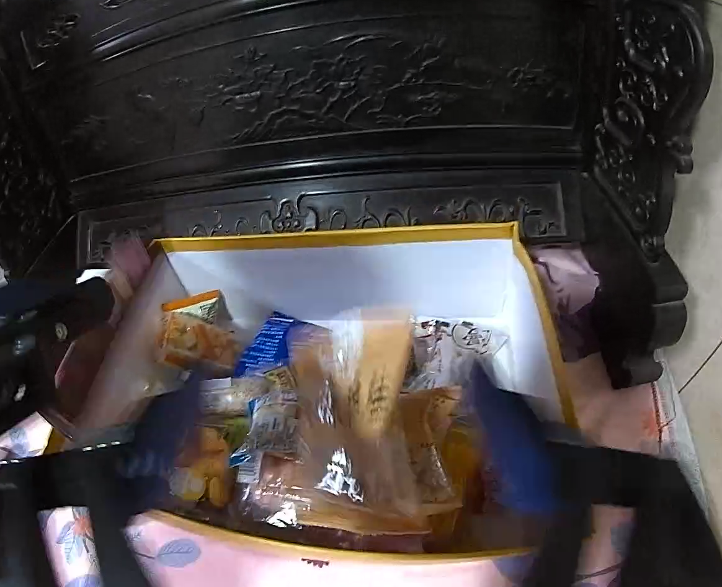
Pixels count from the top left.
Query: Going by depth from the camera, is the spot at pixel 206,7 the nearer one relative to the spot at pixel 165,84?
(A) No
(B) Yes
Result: (B)
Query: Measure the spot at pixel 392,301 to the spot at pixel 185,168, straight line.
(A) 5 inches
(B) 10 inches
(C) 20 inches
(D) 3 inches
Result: (B)
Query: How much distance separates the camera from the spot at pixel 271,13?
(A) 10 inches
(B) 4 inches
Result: (A)
